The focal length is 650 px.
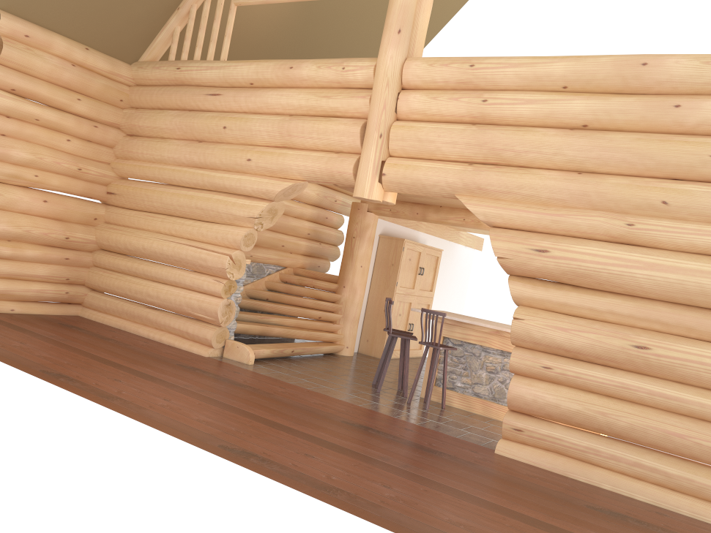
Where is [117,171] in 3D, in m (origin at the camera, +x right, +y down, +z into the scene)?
(-4.08, -1.63, 11.13)

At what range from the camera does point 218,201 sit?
9837mm

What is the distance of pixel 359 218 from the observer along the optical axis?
12286mm

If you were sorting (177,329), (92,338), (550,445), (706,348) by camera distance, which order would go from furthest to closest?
(177,329) > (92,338) > (550,445) > (706,348)

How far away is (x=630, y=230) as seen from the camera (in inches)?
263

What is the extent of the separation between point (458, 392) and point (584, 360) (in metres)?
2.69

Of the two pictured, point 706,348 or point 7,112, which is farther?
point 7,112

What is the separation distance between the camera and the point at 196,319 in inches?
393

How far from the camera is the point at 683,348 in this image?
6283 mm

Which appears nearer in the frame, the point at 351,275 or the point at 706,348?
the point at 706,348

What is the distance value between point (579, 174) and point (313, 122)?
3696 millimetres

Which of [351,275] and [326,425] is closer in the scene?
[326,425]

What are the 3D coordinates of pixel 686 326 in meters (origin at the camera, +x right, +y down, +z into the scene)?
(3.25, 0.59, 6.37)

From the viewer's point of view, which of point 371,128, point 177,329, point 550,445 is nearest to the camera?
point 550,445

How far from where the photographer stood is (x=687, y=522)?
19.2ft

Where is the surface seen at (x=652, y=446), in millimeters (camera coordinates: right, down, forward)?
(2922, 1775, 6393)

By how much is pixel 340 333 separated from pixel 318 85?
496 centimetres

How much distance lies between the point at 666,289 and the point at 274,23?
28.9 ft

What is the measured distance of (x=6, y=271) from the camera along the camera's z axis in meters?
9.96

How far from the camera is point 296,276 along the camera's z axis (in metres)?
12.7

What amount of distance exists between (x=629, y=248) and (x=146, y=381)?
214 inches

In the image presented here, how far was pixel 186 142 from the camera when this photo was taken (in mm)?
10290

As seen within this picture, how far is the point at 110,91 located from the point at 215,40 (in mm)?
2006
